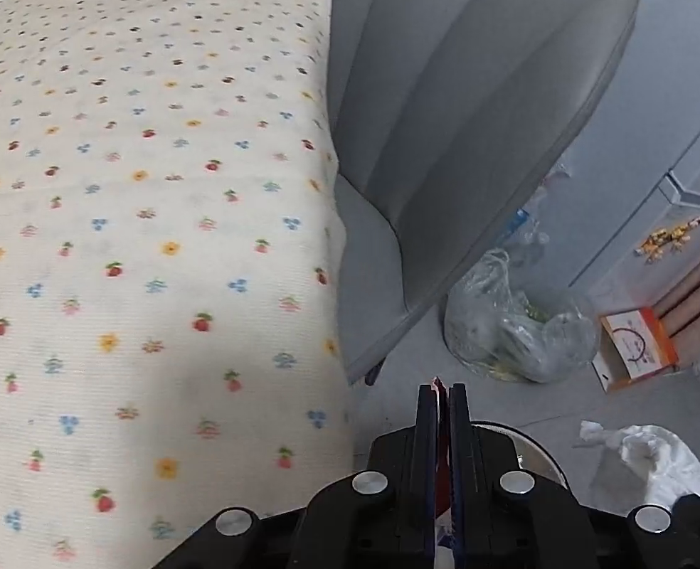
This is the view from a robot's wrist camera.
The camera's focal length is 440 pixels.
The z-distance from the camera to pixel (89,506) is 109 millimetres.
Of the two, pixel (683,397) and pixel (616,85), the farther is pixel (683,397).
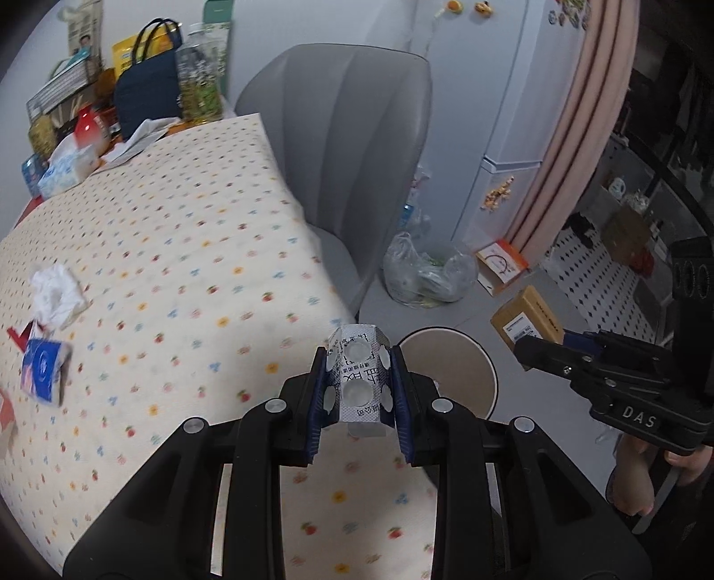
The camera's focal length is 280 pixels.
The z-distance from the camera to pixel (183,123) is 428 millimetres.
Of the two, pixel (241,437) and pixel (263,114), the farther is pixel (263,114).
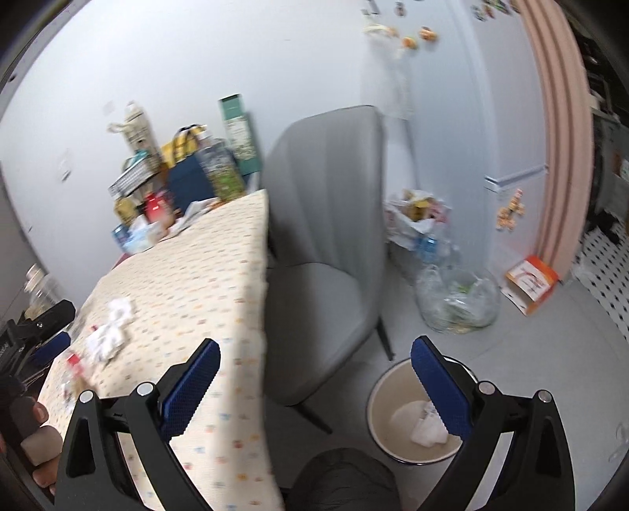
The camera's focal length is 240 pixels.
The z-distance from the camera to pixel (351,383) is 883 millimetres.
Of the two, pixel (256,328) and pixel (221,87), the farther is pixel (221,87).
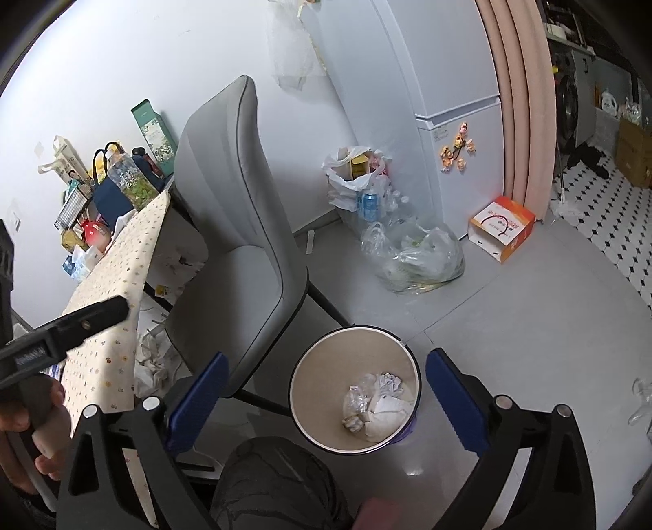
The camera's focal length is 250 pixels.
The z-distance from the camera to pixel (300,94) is 867 millimetres.
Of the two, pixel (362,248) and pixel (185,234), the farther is pixel (185,234).
